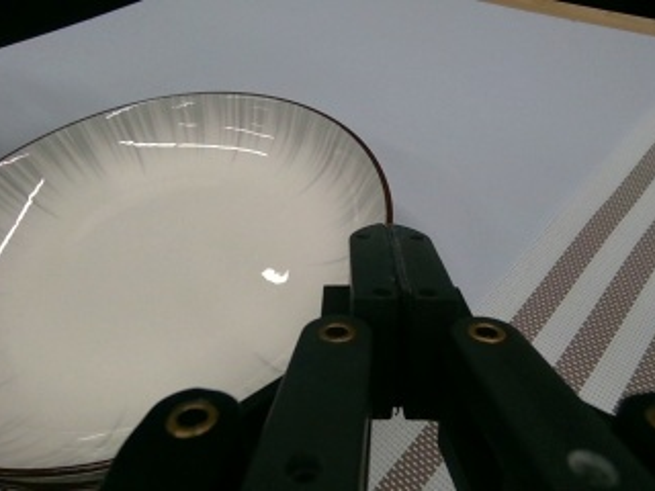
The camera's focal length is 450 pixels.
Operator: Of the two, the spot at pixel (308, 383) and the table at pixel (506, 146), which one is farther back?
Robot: the table at pixel (506, 146)
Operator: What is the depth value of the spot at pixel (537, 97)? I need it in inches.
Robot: 11.5 inches
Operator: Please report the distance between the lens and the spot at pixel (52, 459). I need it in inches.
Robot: 5.1 inches
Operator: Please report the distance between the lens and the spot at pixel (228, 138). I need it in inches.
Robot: 9.1 inches
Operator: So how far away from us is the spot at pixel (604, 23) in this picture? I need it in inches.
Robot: 14.7 inches
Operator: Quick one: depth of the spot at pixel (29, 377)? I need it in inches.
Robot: 6.6 inches
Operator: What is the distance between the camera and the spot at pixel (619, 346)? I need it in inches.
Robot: 6.5 inches
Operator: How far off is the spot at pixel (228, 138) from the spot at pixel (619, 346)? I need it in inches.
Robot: 7.8 inches
